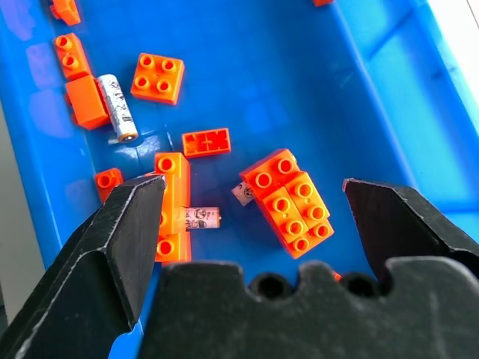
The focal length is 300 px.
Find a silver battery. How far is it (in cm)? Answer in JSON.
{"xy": [120, 115], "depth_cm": 18.6}
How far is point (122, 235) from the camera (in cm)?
6.5
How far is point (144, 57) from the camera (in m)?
0.20
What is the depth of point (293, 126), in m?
0.20
